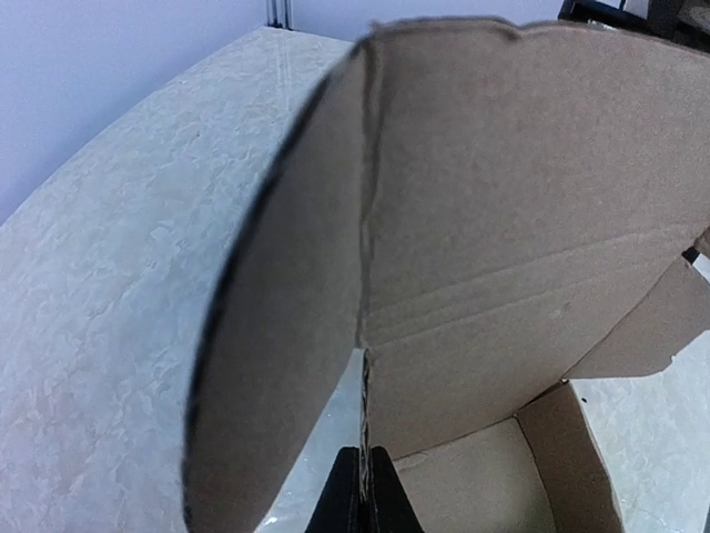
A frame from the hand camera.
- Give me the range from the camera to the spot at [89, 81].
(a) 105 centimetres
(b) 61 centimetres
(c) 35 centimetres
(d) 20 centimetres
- c
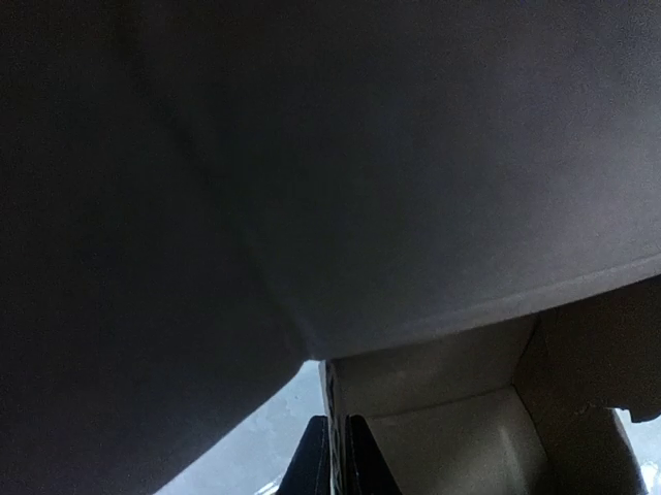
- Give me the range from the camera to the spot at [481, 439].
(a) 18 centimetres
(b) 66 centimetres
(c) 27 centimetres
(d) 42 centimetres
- a
